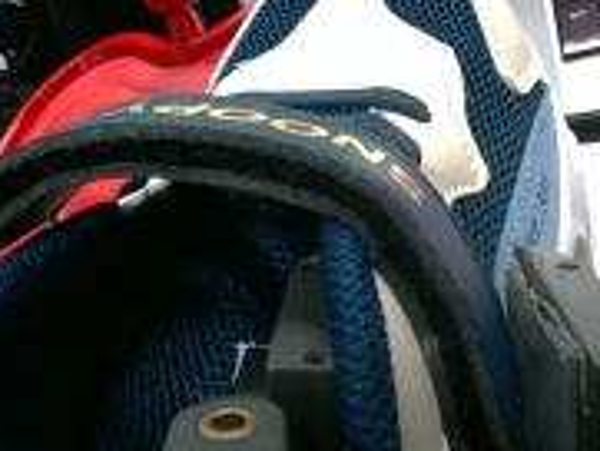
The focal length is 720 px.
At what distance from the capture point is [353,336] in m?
0.077

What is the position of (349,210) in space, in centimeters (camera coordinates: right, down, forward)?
(0.6, -0.2, 8.4)

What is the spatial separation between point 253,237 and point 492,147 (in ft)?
0.168

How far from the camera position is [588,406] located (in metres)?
0.070

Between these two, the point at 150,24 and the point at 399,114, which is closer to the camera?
the point at 399,114

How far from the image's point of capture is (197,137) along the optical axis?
81 millimetres

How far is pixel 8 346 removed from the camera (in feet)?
0.305

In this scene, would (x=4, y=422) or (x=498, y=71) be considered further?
(x=498, y=71)

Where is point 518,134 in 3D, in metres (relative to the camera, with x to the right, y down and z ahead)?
(0.042, -0.017, 0.136)

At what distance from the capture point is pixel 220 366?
0.108 meters

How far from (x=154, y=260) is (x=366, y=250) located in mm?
37

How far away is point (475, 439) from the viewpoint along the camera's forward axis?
0.288ft

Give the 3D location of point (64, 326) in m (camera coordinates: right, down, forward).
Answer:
(-0.031, 0.014, 0.099)

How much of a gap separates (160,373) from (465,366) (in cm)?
4.7

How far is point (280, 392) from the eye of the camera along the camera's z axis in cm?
7.3

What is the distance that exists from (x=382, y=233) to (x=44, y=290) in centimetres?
4.3

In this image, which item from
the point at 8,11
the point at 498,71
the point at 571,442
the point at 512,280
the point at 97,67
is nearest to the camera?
the point at 571,442

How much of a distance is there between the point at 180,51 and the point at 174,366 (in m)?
0.299

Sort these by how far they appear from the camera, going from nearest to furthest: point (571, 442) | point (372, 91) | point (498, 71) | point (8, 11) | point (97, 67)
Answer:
point (571, 442) < point (372, 91) < point (498, 71) < point (97, 67) < point (8, 11)

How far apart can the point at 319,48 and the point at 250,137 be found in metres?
0.067

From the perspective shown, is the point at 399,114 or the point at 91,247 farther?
the point at 399,114

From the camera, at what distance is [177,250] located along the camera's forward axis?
0.357 ft

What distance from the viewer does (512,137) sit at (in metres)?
0.134
